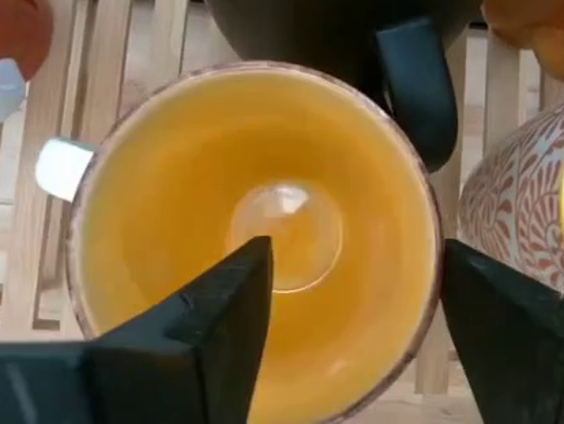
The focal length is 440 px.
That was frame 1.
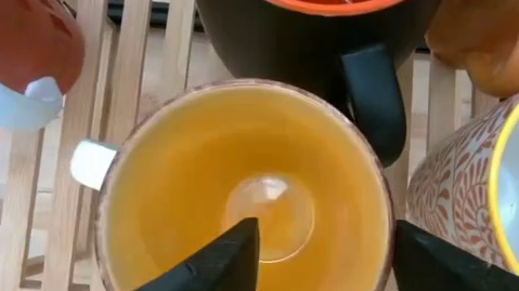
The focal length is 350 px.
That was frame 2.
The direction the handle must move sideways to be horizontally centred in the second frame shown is left.
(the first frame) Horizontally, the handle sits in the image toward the right.
